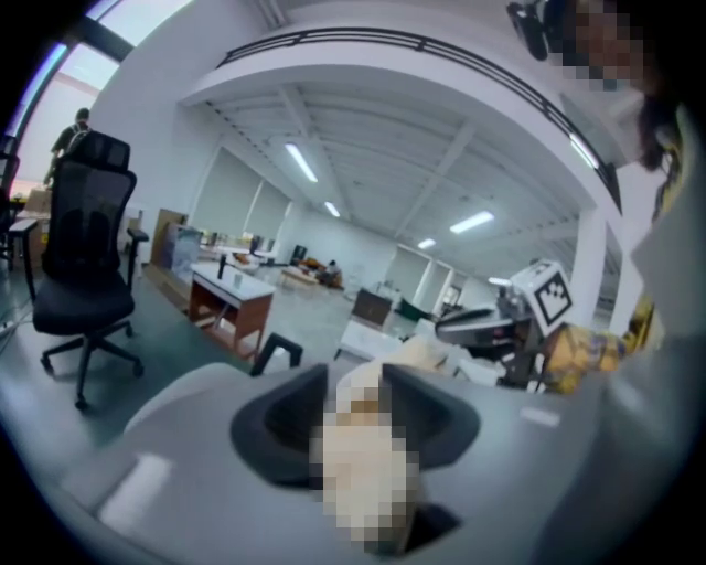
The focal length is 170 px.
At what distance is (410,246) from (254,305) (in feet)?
15.61

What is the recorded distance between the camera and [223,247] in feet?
11.39

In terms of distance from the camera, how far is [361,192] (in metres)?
3.84

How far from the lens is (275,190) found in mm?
4382

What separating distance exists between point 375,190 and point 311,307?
2950 millimetres

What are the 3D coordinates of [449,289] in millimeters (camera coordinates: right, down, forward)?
(2975, 217, 4767)

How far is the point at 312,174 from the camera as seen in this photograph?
9.618 ft

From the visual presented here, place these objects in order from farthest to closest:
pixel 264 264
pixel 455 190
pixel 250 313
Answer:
pixel 264 264
pixel 455 190
pixel 250 313

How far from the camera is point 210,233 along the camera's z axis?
3.04 m

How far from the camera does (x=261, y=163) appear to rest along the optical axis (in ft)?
10.85

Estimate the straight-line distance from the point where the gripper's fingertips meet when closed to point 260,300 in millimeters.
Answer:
1296

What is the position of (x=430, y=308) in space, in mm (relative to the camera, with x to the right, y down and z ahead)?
(2409, 808, 4916)

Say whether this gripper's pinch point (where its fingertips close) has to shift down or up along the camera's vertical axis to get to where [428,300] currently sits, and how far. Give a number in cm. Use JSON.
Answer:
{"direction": "down", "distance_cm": 50.7}

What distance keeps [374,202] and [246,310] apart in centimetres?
412.3

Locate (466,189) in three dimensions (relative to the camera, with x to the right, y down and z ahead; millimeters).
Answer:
(1511, -1263, 1821)

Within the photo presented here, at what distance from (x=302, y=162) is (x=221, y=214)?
7.393 feet

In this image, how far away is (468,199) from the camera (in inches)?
77.23

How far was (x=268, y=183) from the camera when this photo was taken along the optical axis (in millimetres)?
4004

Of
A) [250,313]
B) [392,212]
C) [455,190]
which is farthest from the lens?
[392,212]

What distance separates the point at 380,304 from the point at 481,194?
2740 millimetres

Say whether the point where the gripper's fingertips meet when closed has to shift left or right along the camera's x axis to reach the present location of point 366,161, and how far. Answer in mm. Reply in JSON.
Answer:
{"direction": "right", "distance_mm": 211}

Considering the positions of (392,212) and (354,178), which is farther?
(392,212)

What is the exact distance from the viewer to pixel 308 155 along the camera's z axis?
265.1 cm

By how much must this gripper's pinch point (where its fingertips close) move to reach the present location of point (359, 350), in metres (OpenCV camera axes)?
(0.022, 0.334, 0.801)

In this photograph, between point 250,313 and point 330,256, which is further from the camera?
point 330,256

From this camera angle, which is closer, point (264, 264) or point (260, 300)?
point (260, 300)

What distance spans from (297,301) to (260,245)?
3.04 metres
